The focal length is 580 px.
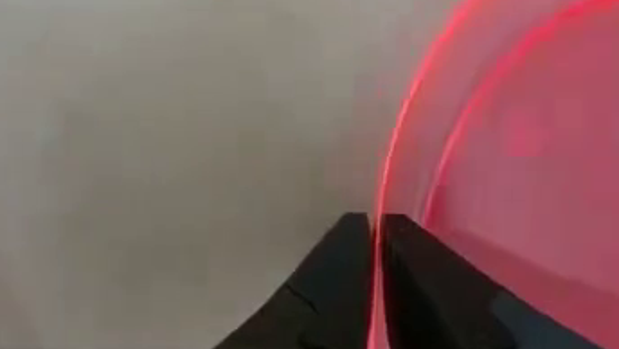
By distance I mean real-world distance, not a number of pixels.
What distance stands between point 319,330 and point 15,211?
0.216ft

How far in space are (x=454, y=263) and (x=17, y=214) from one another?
74 millimetres

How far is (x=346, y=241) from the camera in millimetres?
91

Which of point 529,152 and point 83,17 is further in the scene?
point 529,152

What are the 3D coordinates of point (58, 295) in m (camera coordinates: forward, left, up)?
(0.107, 0.045, -0.022)

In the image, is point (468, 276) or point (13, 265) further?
point (13, 265)

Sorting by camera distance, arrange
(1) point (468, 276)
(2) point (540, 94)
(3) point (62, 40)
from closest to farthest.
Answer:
(1) point (468, 276) → (3) point (62, 40) → (2) point (540, 94)

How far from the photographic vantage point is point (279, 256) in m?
0.12

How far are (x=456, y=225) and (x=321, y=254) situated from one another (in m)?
0.04

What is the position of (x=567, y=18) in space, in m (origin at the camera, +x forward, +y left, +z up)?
(0.121, -0.055, 0.033)

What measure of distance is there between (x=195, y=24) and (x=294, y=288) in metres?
0.06

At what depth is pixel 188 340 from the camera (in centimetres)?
11.3

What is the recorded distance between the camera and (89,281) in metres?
0.11

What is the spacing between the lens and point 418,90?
0.383 ft

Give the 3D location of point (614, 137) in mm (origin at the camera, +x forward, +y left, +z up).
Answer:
(126, -67, 8)

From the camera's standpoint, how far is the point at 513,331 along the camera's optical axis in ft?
0.21

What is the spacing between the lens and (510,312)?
68mm

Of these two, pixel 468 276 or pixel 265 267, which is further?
pixel 265 267

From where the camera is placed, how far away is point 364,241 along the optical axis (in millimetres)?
92

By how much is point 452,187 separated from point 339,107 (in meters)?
0.03

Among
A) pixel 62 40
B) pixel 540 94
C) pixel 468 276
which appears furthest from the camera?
pixel 540 94

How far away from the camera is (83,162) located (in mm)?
104
